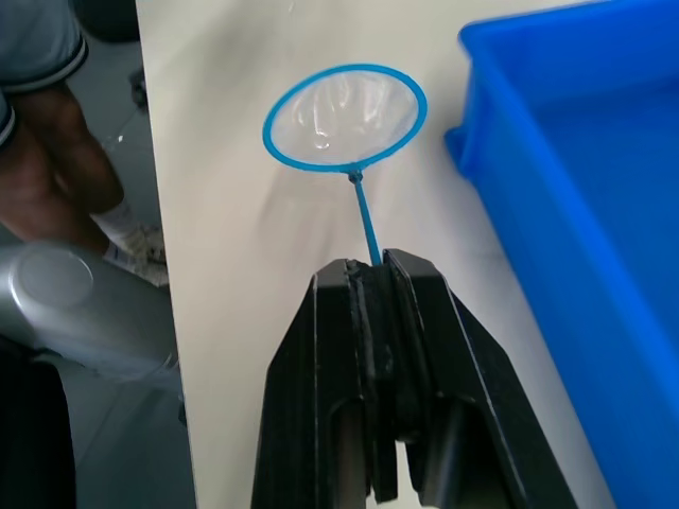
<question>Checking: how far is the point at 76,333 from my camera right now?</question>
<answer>The camera is 34.1 cm from the point at 76,333.</answer>
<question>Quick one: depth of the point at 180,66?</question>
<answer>That's 35.9 cm.</answer>
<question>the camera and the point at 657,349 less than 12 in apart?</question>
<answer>Yes</answer>
